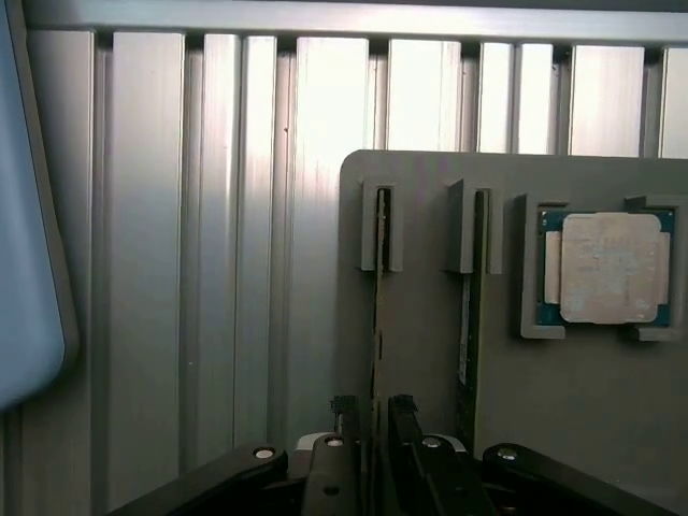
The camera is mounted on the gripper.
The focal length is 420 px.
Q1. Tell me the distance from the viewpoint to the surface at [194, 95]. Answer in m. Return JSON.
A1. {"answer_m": 0.186}

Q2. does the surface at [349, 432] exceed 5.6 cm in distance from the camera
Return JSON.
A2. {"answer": true}

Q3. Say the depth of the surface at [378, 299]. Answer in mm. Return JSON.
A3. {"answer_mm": 158}

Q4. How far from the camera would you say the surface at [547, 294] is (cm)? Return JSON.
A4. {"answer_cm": 16.6}

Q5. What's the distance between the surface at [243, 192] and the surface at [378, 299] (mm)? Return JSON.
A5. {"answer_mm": 77}

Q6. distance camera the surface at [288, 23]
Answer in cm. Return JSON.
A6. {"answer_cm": 18.3}

